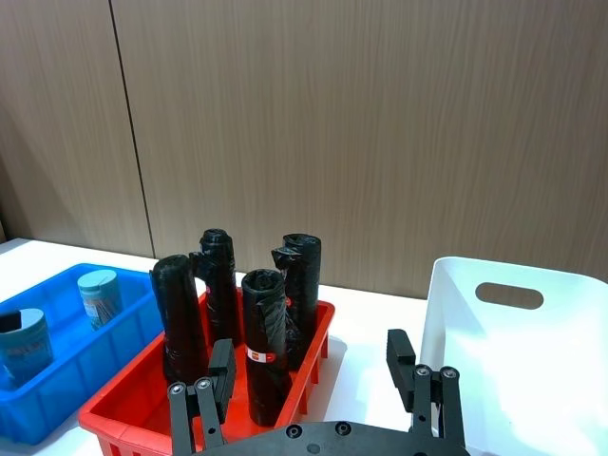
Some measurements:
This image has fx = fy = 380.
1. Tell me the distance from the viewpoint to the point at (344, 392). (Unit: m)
The distance between the lens and the point at (344, 392) is 0.44 m.
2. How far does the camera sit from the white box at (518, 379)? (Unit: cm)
In camera coordinates, the white box at (518, 379) has a depth of 45 cm.
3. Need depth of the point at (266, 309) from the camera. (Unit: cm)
The depth of the point at (266, 309) is 33 cm.
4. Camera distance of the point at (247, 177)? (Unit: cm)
The camera sees the point at (247, 177) at a depth of 64 cm.
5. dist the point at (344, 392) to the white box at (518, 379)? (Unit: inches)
A straight line from the point at (344, 392) to the white box at (518, 379) would be 8 in long.
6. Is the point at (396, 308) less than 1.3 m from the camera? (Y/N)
Y.
